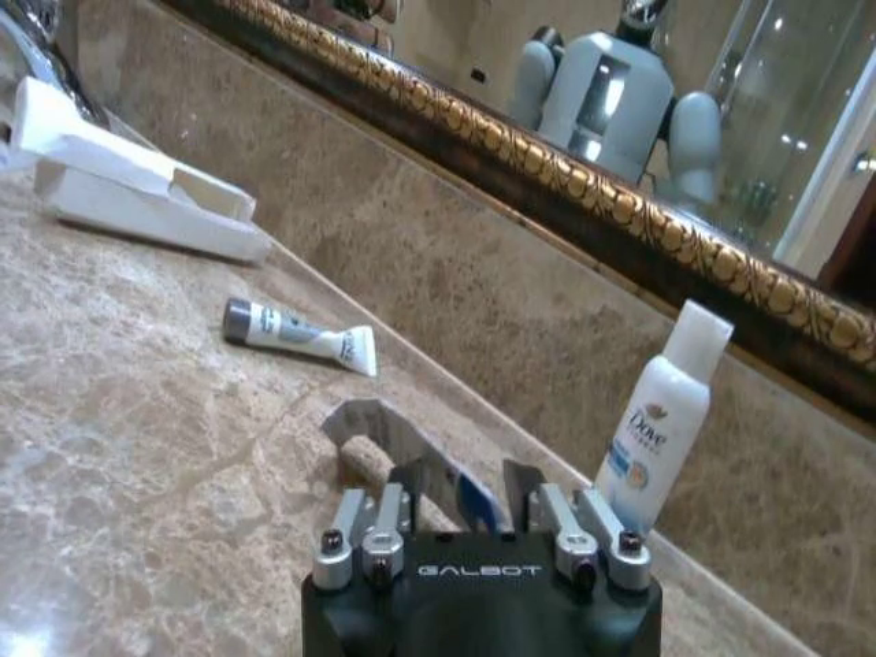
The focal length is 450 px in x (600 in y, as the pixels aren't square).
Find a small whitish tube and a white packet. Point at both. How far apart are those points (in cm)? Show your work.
Small whitish tube: pixel (299, 334), depth ≈ 31.8 cm
White packet: pixel (144, 200), depth ≈ 34.7 cm
Difference across the image ≈ 15.2 cm
Depth difference = 34.7 − 31.8 = 2.9 cm
Straight-line distance = √(difference across the image² + depth difference²) = √(15.2² + 2.9²) = 15.5 cm
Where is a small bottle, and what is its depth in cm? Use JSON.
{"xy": [659, 419], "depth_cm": 25.2}
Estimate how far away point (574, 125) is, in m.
0.973
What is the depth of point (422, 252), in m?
0.419
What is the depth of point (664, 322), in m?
0.341
